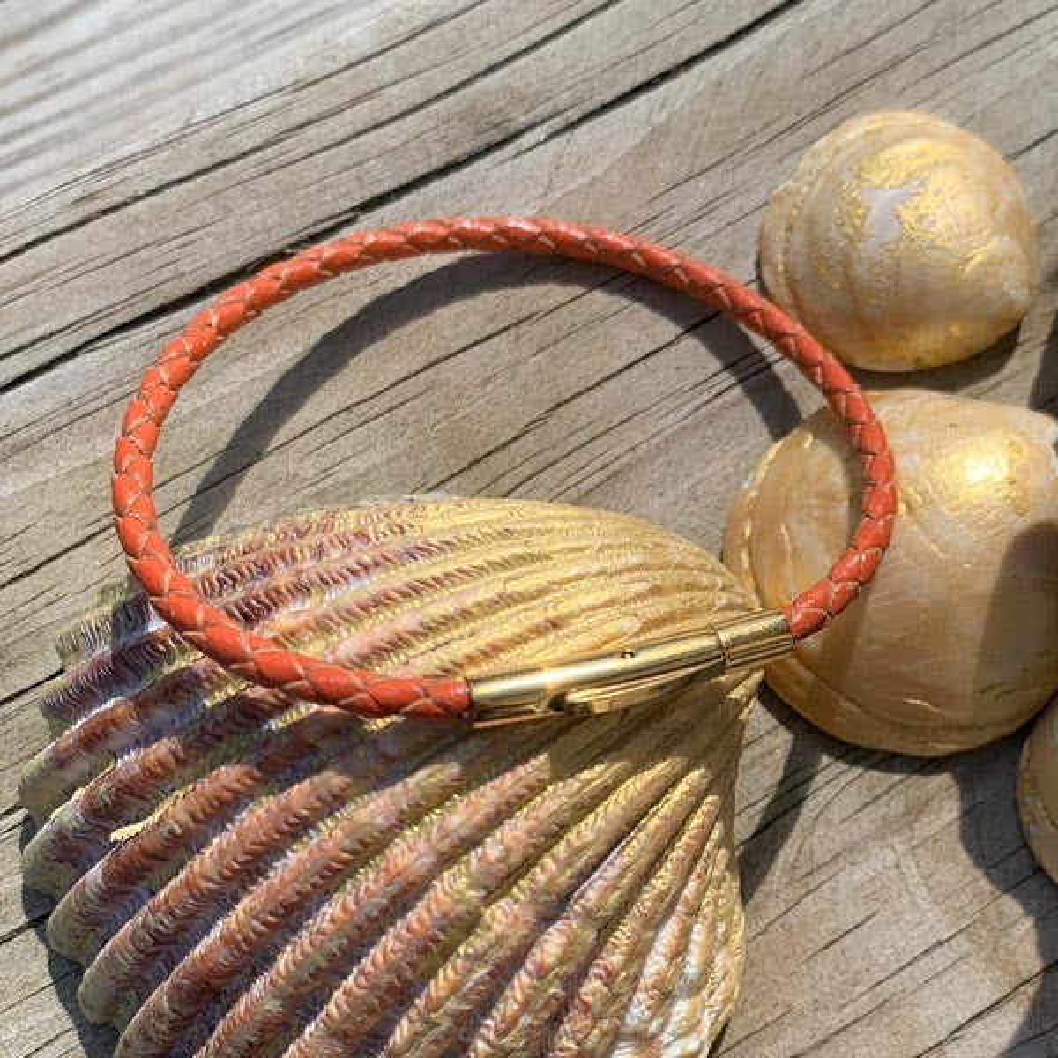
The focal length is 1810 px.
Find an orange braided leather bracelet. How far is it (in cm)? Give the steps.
Location: (536, 683)
Opposite edges: (113, 487), (891, 492)
Size in pixels = sqrt((891 - 113)^2 + (492 - 487)^2) = 778 px
True size: about 6.7 cm
Distance = focal length * true size / size in pixels = 1810 * 6.7 / 778 = 15.6 cm
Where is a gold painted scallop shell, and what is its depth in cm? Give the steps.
Location: (901, 242)
Opposite edges: (767, 214), (1028, 270)
Size in pixels = sqrt((1028 - 767)^2 + (270 - 214)^2) = 267 px
True size: about 2.6 cm
Distance = focal length * true size / size in pixels = 1810 * 2.6 / 267 = 17.6 cm
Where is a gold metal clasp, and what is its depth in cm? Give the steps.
Location: (630, 670)
Opposite edges: (471, 709), (789, 635)
Size in pixels = sqrt((789 - 471)^2 + (709 - 635)^2) = 326 px
True size: about 2.6 cm
Distance = focal length * true size / size in pixels = 1810 * 2.6 / 326 = 14.4 cm
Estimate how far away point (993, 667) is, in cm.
16.6
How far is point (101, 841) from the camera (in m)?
0.159
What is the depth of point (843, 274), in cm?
17.3
